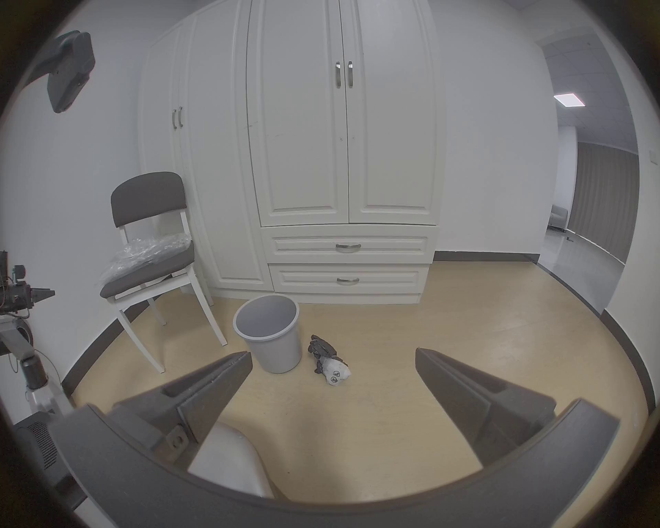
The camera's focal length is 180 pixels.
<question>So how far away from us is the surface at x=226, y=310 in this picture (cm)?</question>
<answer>Approx. 92.5 centimetres.</answer>
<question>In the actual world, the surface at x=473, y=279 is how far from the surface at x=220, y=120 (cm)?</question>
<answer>Approx. 175.5 centimetres.</answer>
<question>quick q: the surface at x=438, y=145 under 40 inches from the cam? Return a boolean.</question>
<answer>True</answer>
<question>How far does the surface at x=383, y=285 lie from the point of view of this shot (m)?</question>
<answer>Approx. 0.866 metres.</answer>
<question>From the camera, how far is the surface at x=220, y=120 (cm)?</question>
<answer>Approx. 55.9 centimetres.</answer>
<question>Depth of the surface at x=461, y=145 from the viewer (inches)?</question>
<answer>Approx. 36.8 inches.</answer>
